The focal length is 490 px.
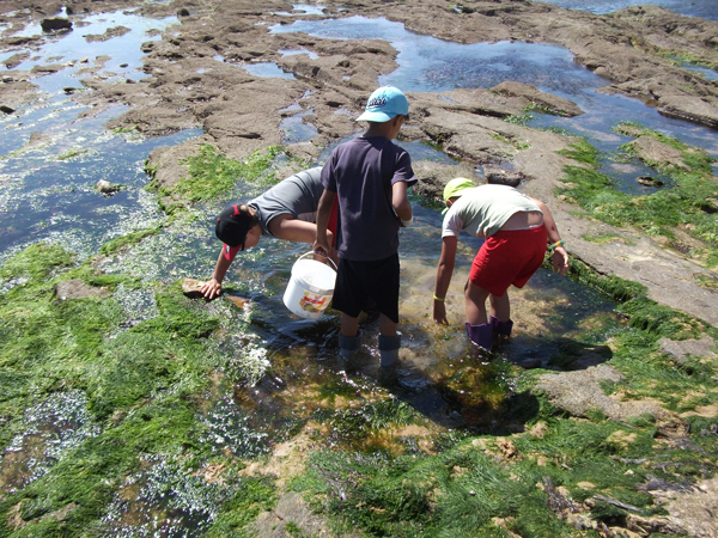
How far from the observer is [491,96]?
1094cm

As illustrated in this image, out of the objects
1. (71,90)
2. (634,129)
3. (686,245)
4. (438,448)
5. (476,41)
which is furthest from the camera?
(476,41)

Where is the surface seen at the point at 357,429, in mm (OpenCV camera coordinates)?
(-12, 1083, 3295)

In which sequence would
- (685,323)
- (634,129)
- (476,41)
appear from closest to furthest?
(685,323) → (634,129) → (476,41)

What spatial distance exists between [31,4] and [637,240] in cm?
2692

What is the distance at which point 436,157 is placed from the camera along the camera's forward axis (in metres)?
7.97

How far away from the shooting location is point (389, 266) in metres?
3.41

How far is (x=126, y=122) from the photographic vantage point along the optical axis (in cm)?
911

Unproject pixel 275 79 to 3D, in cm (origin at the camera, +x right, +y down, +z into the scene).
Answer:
(-198, -451, 1164)

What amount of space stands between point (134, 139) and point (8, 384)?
6.03 meters

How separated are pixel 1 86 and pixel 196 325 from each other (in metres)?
10.6

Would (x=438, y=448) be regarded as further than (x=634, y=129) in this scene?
No

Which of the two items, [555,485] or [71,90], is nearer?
[555,485]

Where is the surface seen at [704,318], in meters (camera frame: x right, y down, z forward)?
(2.88, 0.41, 4.08)

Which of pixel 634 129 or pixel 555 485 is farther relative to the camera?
pixel 634 129

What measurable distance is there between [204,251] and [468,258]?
2897mm

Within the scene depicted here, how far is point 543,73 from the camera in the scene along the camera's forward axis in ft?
42.5

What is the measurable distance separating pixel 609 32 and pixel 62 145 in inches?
631

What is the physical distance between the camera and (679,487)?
2.34 metres

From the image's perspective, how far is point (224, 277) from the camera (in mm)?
4930

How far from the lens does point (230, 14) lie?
1895 centimetres

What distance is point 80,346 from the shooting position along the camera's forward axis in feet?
12.8

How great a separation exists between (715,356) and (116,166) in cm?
778
